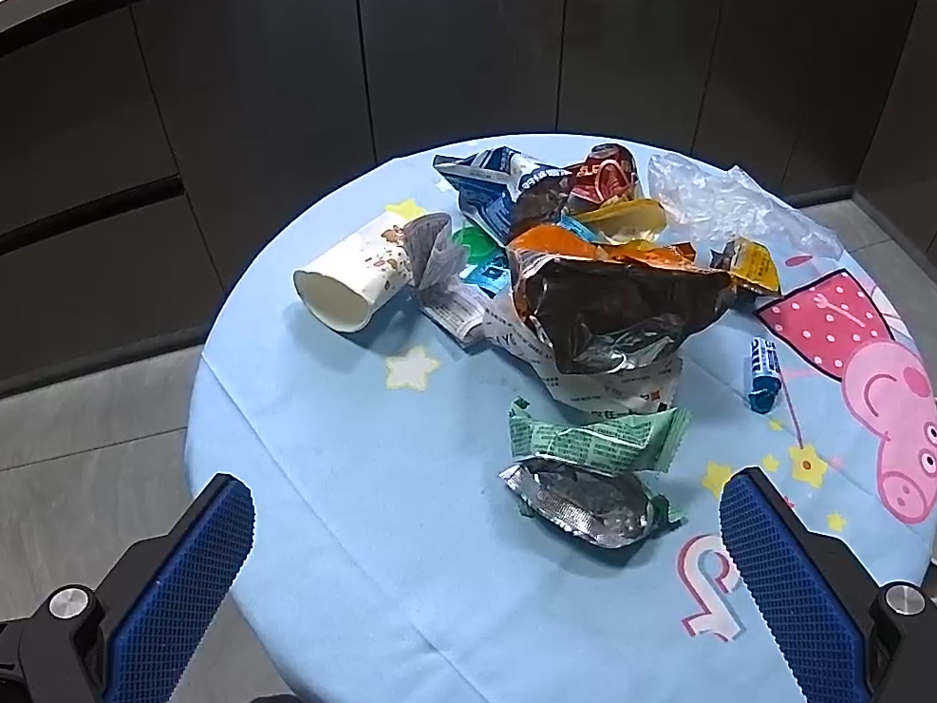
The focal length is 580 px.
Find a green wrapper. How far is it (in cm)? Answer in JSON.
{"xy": [626, 444], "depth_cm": 28.0}
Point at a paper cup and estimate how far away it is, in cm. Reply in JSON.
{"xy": [362, 272], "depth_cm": 38.1}
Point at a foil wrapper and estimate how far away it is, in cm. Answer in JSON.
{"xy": [609, 512], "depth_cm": 29.2}
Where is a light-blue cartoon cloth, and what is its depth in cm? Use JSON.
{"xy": [531, 662], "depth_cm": 25.6}
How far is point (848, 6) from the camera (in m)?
1.005
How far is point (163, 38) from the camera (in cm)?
68.3
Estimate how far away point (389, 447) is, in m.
0.345
